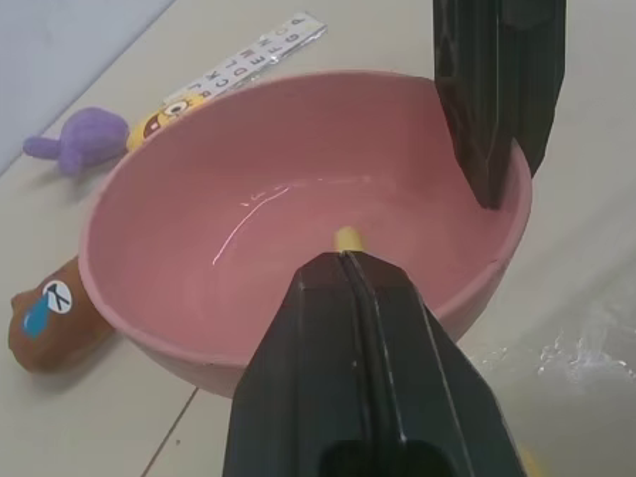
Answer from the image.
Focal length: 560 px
In this picture, how far from the camera is the spot at pixel <94, 402>?
38.2 cm
At what distance from the camera does the spot at pixel <359, 263> appear?
8.5 cm
What distance is the spot at pixel <322, 146> from the camera at?
20.6 cm
Measured from the camera, is the spot at pixel <41, 14> farther than the spot at pixel <372, 341>?
Yes
Need to know the nearer one: the spot at pixel <330, 340> or the spot at pixel <190, 4>.
The spot at pixel <330, 340>
The spot at pixel <190, 4> to the spot at pixel <322, 146>, how far?
67.0 cm
